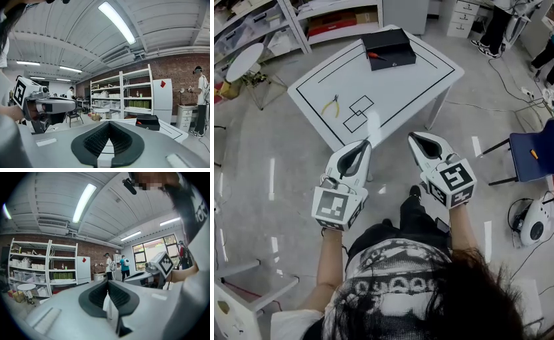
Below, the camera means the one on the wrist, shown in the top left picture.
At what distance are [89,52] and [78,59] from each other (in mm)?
933

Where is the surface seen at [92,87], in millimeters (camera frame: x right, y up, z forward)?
(-769, -201, 3656)

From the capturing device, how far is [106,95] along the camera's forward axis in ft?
9.167

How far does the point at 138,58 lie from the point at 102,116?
2.947 m

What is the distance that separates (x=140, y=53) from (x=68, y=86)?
263.63 inches

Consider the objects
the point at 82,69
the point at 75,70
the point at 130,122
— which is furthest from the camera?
the point at 82,69

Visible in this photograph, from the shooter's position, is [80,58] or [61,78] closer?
[80,58]

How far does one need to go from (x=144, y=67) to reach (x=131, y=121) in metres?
2.391

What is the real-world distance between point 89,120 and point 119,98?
174.8cm

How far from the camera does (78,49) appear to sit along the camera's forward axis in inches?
83.79

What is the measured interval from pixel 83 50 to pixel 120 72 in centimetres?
171.2

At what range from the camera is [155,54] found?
5.657 feet

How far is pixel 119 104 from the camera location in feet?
6.917

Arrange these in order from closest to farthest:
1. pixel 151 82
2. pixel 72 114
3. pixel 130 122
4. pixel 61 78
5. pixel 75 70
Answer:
pixel 130 122, pixel 151 82, pixel 72 114, pixel 75 70, pixel 61 78

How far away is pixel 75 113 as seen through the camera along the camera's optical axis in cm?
229.7

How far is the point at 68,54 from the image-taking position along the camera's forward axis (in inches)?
96.03

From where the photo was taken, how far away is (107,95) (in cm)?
281.7

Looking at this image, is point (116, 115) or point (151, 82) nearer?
point (151, 82)

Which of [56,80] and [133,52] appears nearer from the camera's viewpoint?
[133,52]

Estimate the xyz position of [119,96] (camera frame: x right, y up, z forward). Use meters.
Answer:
(0.532, -0.469, 2.190)

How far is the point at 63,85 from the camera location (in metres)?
5.631

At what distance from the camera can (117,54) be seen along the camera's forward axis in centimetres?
229.3

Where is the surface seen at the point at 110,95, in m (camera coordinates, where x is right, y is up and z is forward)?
(0.225, -0.478, 2.498)
